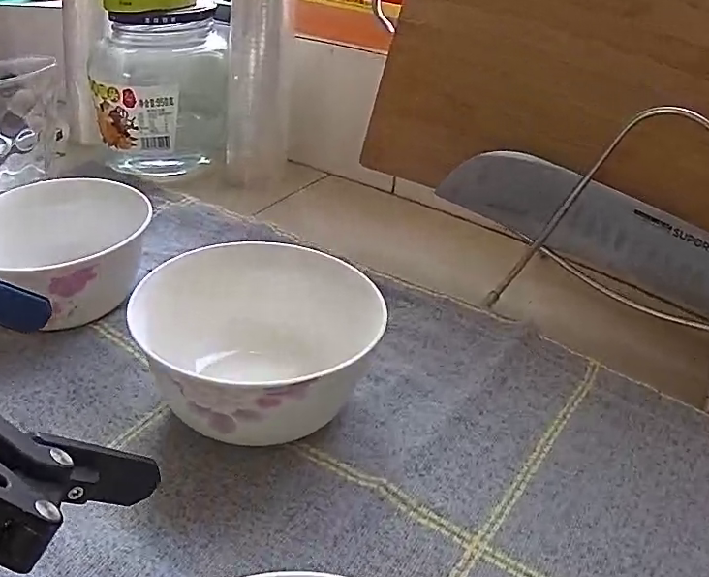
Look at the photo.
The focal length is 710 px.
camera-to-point at (x=361, y=210) distance:
20.9 inches.
farther from viewpoint the point at (x=75, y=395) vs the point at (x=95, y=538):
The point at (x=75, y=395).
camera-to-point at (x=202, y=24) distance:
20.4 inches.
the point at (x=221, y=528) camera depth:
10.6 inches.
real distance the point at (x=75, y=395) to the point at (x=202, y=24):
12.5 inches.
the point at (x=447, y=487) depth:
11.9 inches.
